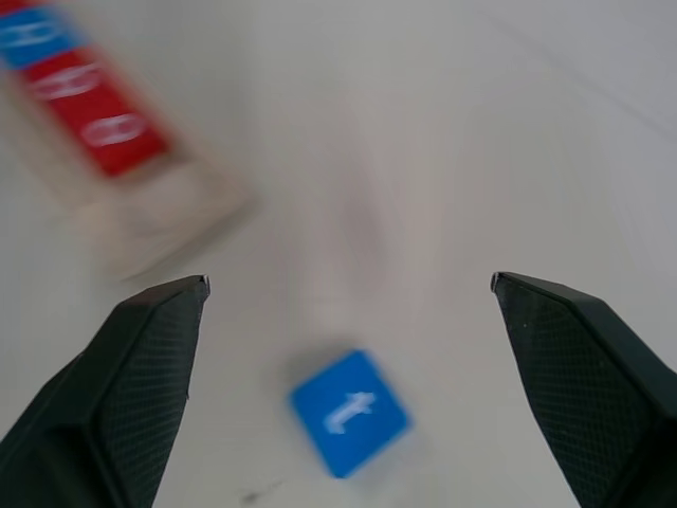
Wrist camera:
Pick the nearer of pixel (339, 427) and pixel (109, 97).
Pixel (339, 427).
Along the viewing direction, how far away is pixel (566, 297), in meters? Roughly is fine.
Around 0.08 meters.
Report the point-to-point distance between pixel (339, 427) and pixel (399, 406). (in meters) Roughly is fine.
Around 0.02 meters.
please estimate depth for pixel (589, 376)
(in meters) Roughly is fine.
Around 0.07 meters.
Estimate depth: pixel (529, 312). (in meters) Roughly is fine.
Around 0.09 meters.
